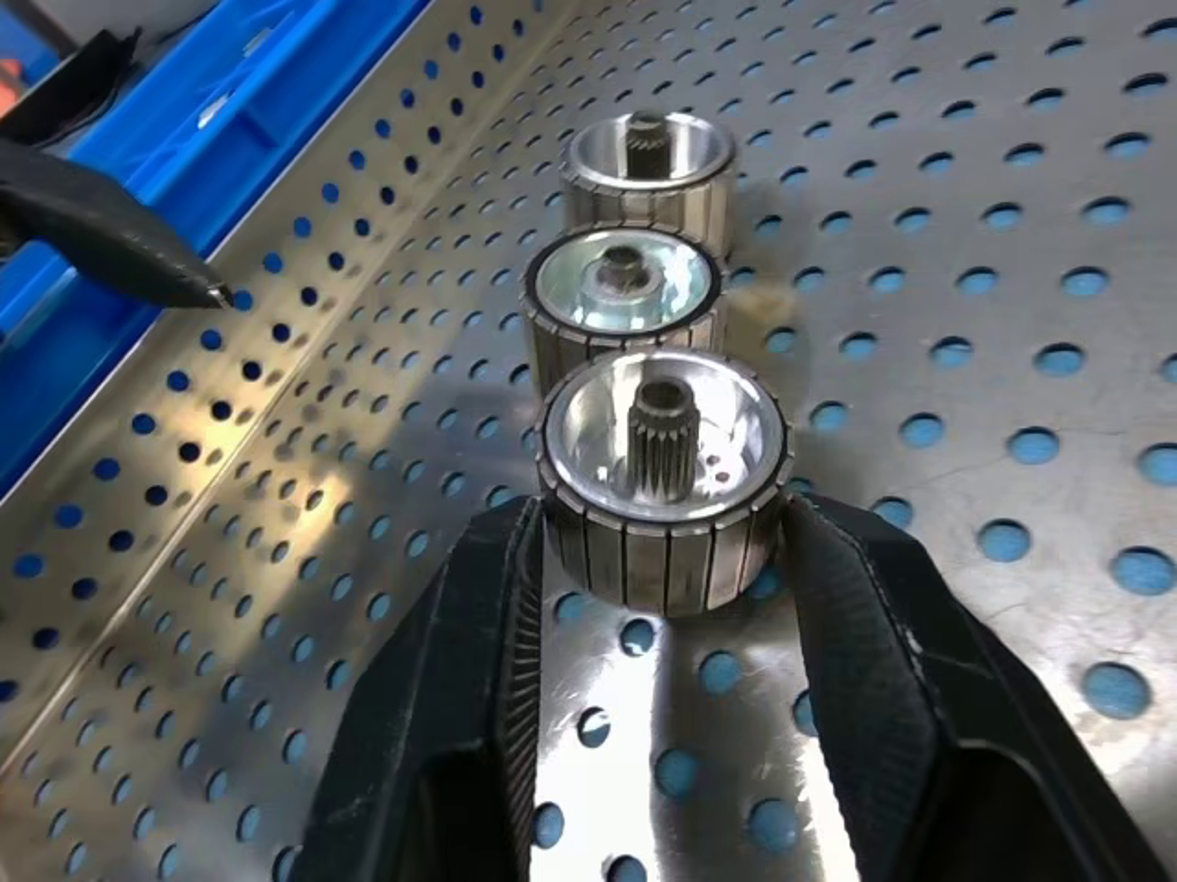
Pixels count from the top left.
width (the metal roller near 664,458) (centimetres)	3
the blue tray near 210,127 range from camera (centimetres)	22
the metal roller near 664,458 z distance from camera (centimetres)	9
